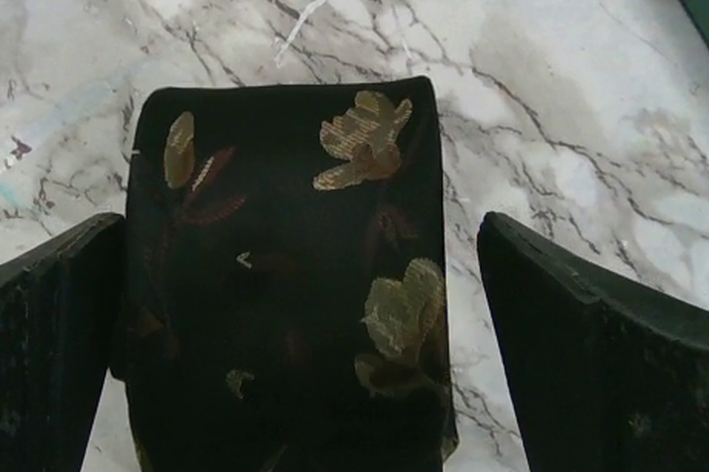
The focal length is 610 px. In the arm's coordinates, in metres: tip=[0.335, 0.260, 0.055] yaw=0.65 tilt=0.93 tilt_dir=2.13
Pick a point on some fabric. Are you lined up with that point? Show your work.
Fabric: pixel (283, 362)
Where the gripper would land if lowered straight down: (301, 229)
Offset right in the image ≈ -0.006 m
Offset up in the image ≈ -0.024 m
Image right, in the arm's axes = (cos(yaw), sin(yaw)) = (cos(0.65), sin(0.65)) = (0.796, 0.605)
Image up, in the arm's axes = (-sin(yaw), cos(yaw)) = (-0.605, 0.796)
Move = offset right * image right + offset up * image up = -0.006 * (0.796, 0.605) + (-0.024) * (-0.605, 0.796) = (0.010, -0.023) m
Goal = tip + move = (0.335, 0.260) + (0.010, -0.023) = (0.345, 0.237) m
Length of the move = sqrt(0.010^2 + (-0.023)^2) = 0.025 m
Lined up (within 0.02 m)? 0.025 >= 0.02, so no
